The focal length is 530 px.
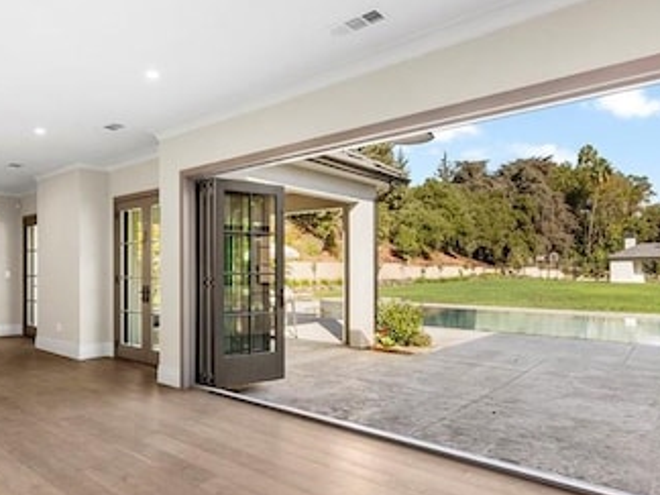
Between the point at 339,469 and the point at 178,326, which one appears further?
the point at 178,326

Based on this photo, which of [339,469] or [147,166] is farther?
[147,166]

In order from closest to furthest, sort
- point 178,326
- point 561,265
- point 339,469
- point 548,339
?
point 339,469 → point 178,326 → point 548,339 → point 561,265

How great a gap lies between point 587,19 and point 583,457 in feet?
8.74

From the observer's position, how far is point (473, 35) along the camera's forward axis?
3.36 metres

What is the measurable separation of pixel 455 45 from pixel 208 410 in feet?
10.7

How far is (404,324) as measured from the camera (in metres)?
8.47

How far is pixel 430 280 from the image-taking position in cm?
1615

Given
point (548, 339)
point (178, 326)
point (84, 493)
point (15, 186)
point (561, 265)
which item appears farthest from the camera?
point (561, 265)

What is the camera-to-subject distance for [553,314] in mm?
13796

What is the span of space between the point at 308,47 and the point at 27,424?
3453 mm

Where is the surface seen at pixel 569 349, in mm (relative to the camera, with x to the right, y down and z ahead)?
(3655, 1645, 8618)

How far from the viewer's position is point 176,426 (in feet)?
12.4

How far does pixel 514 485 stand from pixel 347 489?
931mm

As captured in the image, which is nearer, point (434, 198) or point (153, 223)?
point (153, 223)

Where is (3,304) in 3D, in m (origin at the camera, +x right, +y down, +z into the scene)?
(-5.82, 1.02, 8.60)

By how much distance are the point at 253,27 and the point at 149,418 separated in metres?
2.95

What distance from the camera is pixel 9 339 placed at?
26.9 ft

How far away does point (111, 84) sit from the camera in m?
4.16

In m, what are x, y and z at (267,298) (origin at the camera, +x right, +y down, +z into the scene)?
(-0.70, 0.57, 5.57)

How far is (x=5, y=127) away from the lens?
514 cm

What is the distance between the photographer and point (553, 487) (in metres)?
2.92

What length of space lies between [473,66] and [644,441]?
2.97m
